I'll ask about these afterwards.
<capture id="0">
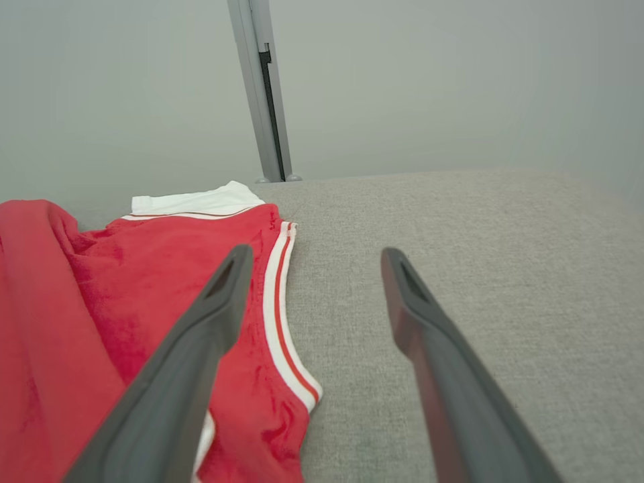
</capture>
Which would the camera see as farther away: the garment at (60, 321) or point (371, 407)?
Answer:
garment at (60, 321)
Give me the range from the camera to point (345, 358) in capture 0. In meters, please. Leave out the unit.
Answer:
0.192
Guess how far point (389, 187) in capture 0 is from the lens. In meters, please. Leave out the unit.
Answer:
0.377
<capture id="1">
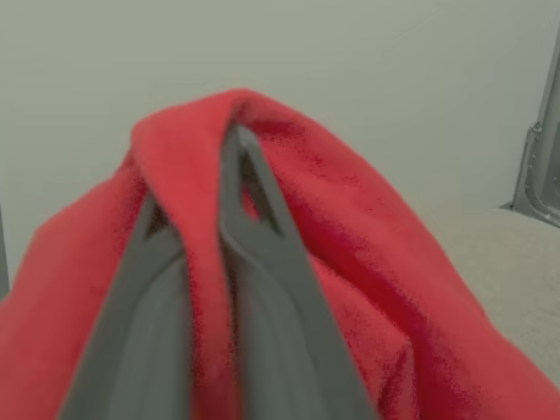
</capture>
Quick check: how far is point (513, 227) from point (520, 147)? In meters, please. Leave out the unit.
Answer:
0.641
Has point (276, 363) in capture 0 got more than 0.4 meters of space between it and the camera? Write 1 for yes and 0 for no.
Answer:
0
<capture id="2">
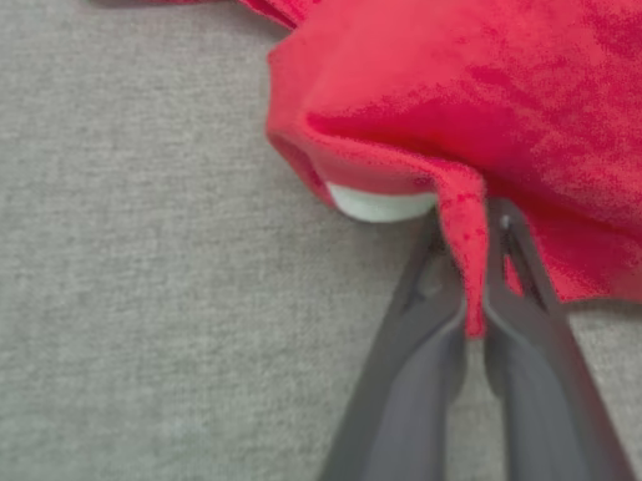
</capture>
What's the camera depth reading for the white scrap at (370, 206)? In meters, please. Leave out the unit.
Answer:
0.110
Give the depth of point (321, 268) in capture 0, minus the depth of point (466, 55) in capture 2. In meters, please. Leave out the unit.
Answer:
0.168
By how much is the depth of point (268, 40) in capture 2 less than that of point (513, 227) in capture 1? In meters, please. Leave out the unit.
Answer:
0.415
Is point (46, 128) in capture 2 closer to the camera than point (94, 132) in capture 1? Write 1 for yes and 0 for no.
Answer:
1
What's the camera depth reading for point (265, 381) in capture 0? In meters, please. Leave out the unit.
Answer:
0.177
